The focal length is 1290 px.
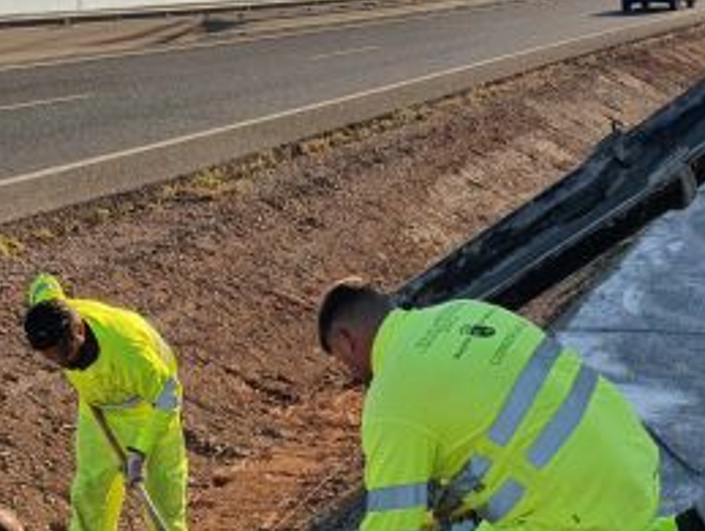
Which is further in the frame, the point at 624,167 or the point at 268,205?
the point at 268,205

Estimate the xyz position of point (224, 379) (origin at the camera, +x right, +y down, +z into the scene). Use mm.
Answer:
(-780, 694, 7810)

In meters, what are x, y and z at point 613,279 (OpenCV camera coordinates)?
(1.48, 0.08, 7.38)

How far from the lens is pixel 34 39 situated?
1043 inches

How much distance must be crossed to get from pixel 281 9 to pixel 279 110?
2397 centimetres

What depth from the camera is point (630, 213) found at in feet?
15.3

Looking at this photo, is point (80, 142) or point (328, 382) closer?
point (328, 382)

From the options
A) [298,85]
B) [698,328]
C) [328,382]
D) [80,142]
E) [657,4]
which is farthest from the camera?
[657,4]

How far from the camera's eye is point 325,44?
2501 cm

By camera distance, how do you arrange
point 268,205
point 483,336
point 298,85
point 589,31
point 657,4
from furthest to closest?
1. point 657,4
2. point 589,31
3. point 298,85
4. point 268,205
5. point 483,336

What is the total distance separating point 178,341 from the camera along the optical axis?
783 centimetres

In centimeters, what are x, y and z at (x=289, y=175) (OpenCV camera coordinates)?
(-53, -76, 1089)

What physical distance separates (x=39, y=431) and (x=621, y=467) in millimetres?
3965

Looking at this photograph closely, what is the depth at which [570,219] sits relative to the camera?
4.81 meters

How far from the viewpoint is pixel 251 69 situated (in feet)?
65.0

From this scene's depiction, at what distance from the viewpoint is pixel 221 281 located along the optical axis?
859cm

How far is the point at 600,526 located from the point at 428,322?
2.17ft

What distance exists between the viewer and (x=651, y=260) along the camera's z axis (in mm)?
7824

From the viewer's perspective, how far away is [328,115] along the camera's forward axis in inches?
570

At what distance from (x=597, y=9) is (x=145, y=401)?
35398mm

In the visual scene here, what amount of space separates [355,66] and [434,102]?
4974mm

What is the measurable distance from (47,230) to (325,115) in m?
6.37
